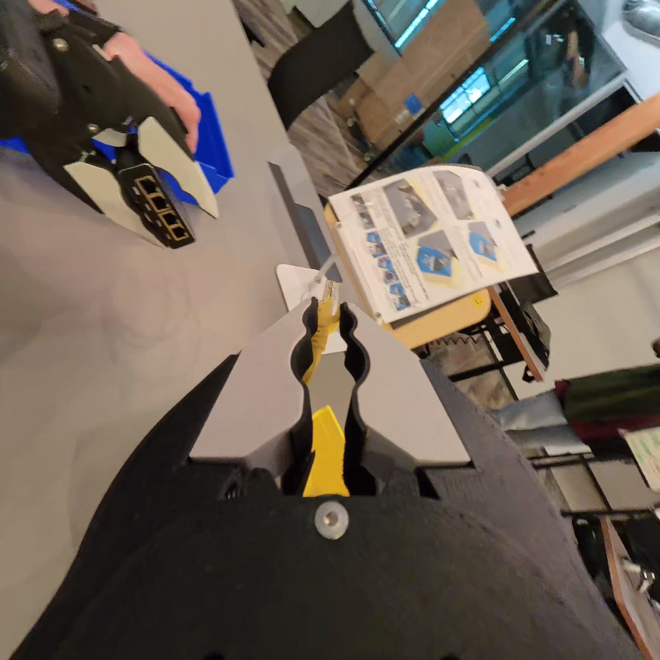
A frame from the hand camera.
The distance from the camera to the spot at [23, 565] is 0.242 m.
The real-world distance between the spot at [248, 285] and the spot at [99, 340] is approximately 0.262 m.
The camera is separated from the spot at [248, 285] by 0.552 m.
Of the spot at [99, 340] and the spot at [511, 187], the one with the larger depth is the spot at [511, 187].
